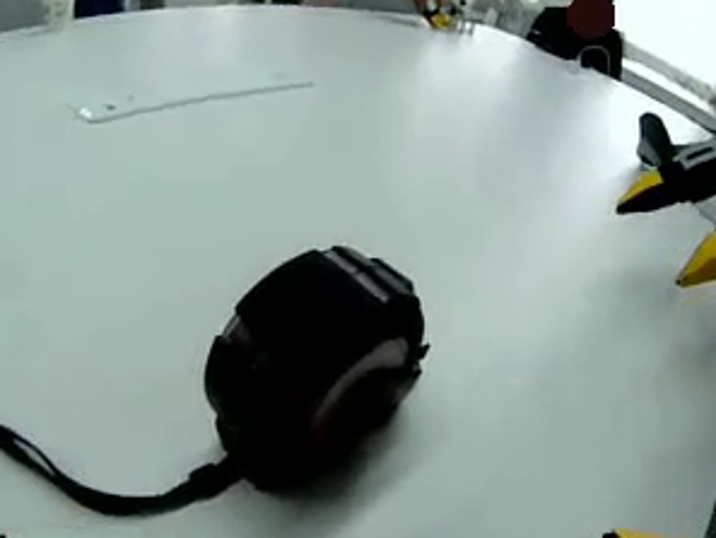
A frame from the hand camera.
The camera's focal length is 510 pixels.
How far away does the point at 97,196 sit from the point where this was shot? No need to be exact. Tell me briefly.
Roughly 13 inches from the viewpoint.

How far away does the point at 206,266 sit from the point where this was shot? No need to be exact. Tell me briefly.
Roughly 12 inches from the viewpoint.

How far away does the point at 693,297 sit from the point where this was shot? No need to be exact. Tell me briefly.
Roughly 16 inches from the viewpoint.

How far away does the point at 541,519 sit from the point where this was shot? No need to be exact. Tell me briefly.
Roughly 8 inches from the viewpoint.

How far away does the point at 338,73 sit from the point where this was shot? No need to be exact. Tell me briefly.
Roughly 29 inches from the viewpoint.

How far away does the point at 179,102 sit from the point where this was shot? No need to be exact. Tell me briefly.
Roughly 21 inches from the viewpoint.

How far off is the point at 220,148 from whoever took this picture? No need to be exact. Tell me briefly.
Roughly 17 inches from the viewpoint.

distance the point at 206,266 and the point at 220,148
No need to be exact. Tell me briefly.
Roughly 7 inches.

